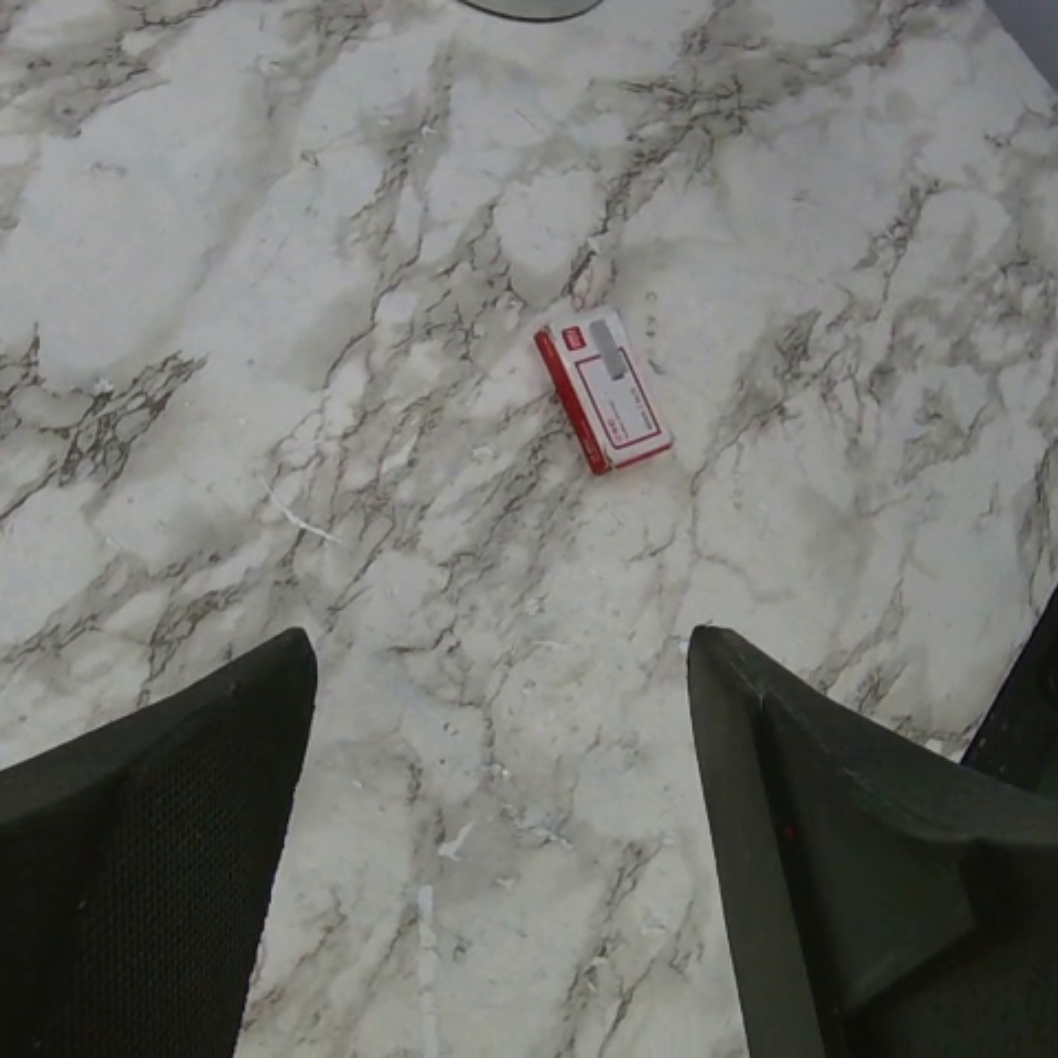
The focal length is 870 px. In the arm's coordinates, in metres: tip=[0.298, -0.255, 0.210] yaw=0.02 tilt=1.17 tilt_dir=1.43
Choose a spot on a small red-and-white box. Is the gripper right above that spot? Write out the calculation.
Small red-and-white box: pixel (596, 369)
Going straight down, the gripper lands at: (337, 717)
Error right in the image ≈ 0.101 m
Error up in the image ≈ 0.149 m
Image right, in the arm's axes = (cos(yaw), sin(yaw)) = (cos(0.02), sin(0.02)) = (1.000, 0.020)
Image up, in the arm's axes = (-sin(yaw), cos(yaw)) = (-0.020, 1.000)
Move = error right × image right + error up × image up = 0.101 × (1.000, 0.020) + 0.149 × (-0.020, 1.000) = (0.098, 0.151) m
Goal = tip + move = (0.298, -0.255) + (0.098, 0.151) = (0.396, -0.104) m
Length of the move = √(0.098² + 0.151²) = 0.180 m
Lined up (within 0.02 m)? 0.180 ≥ 0.02, so no
